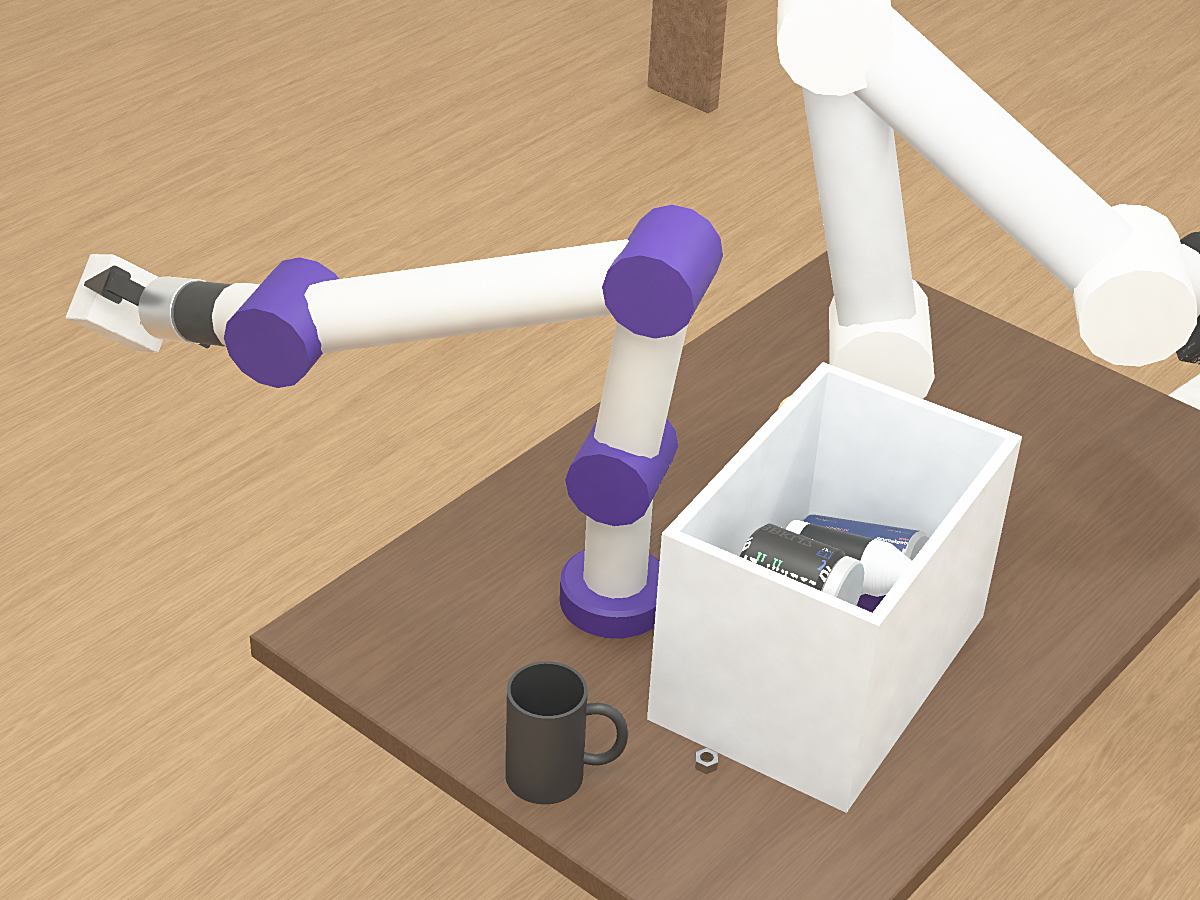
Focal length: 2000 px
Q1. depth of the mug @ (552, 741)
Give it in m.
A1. 1.67

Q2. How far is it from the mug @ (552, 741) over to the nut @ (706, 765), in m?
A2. 0.16

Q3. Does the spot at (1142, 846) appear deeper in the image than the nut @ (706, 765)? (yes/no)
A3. yes

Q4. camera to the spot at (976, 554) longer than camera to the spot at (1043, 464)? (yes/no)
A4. no

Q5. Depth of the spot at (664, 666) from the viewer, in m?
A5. 1.75

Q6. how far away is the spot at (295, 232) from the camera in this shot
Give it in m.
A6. 3.80

